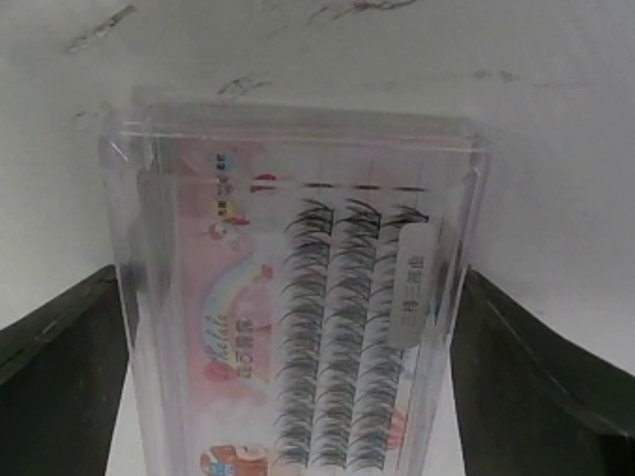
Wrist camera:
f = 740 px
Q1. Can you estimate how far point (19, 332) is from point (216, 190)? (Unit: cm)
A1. 4.4 centimeters

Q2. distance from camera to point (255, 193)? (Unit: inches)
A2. 5.2 inches

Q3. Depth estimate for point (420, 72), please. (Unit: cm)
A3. 11.9 centimeters

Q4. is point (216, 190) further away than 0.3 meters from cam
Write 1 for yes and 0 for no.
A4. 0

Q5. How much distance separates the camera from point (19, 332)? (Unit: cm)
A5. 10.4 centimeters

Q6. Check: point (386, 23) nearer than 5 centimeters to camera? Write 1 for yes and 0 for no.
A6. 0

